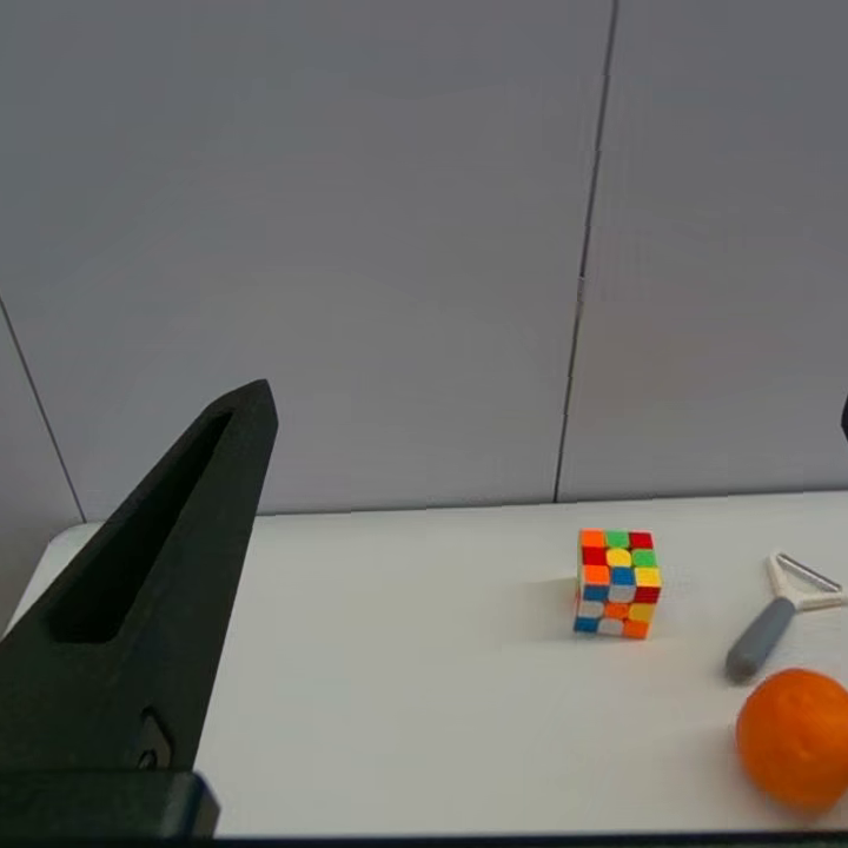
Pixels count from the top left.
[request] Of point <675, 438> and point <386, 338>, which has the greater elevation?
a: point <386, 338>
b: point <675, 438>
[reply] a: point <386, 338>
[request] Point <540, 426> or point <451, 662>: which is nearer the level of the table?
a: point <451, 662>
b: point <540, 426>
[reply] a: point <451, 662>
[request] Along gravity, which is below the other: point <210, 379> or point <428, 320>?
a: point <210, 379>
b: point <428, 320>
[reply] a: point <210, 379>
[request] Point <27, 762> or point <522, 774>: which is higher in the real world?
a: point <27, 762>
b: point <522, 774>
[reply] a: point <27, 762>
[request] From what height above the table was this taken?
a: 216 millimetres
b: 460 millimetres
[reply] b: 460 millimetres
